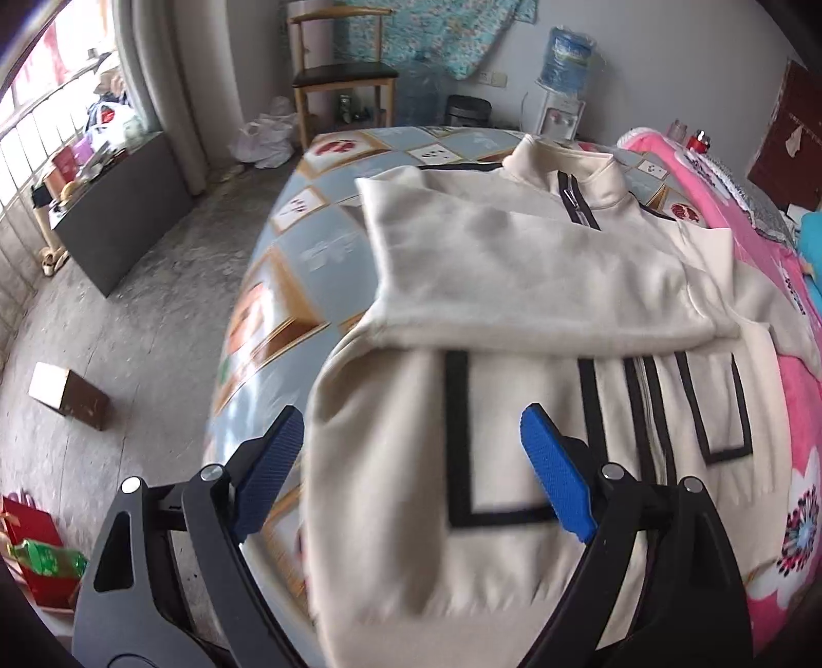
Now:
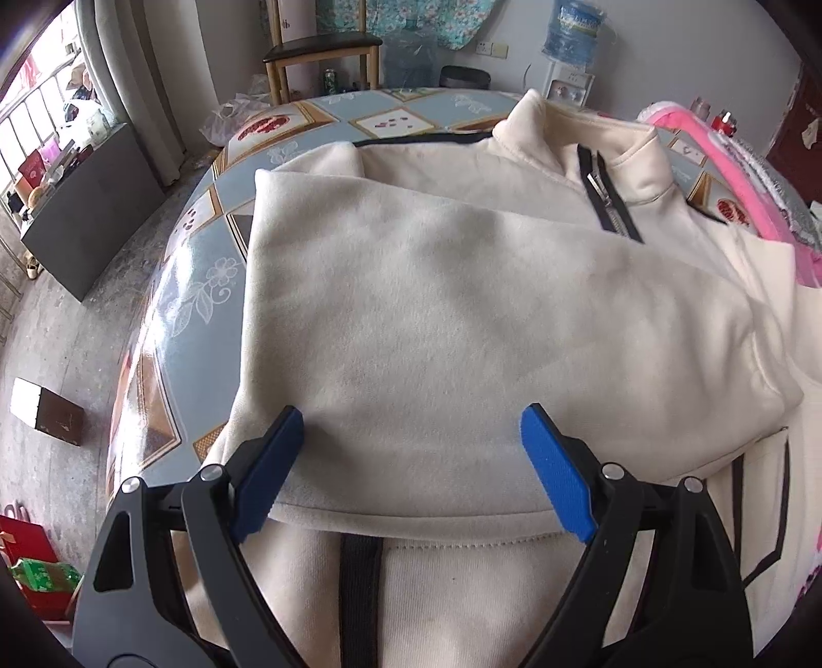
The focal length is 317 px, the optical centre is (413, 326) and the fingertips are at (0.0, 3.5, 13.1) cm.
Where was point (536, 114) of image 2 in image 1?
[530, 151]
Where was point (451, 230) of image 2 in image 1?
[484, 219]
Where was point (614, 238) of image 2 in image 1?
[579, 226]
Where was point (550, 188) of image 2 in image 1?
[539, 198]
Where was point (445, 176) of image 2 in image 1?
[475, 190]
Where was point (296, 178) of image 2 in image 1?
[391, 184]
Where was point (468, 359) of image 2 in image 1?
[499, 277]
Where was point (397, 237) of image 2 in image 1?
[456, 220]
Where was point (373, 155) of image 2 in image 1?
[431, 176]
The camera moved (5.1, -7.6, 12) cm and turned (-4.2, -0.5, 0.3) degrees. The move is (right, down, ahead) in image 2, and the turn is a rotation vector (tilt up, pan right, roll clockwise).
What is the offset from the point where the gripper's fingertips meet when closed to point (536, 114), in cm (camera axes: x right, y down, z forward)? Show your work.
In image 1: (530, 151)
Lens distortion: too large to triangulate
Depth ~ 20.6 cm
Right of the camera ~ 10.3 cm
Down from the camera ~ -17.8 cm
From the fingertips = (right, down, depth) - fingertips = (10.3, -17.8, 20.6) - (0.0, 3.5, 13.1) = (10.3, -21.3, 7.5) cm
If I closed now, would that point be between the fingertips? no
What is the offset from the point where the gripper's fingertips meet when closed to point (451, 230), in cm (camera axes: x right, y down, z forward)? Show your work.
In image 1: (484, 219)
Lens distortion: too large to triangulate
Depth ~ 16.1 cm
Right of the camera ~ 2.0 cm
Down from the camera ~ -5.1 cm
From the fingertips = (right, down, depth) - fingertips = (2.0, -5.1, 16.1) - (0.0, 3.5, 13.1) = (2.0, -8.6, 3.0) cm
If I closed now, would that point be between the fingertips? no
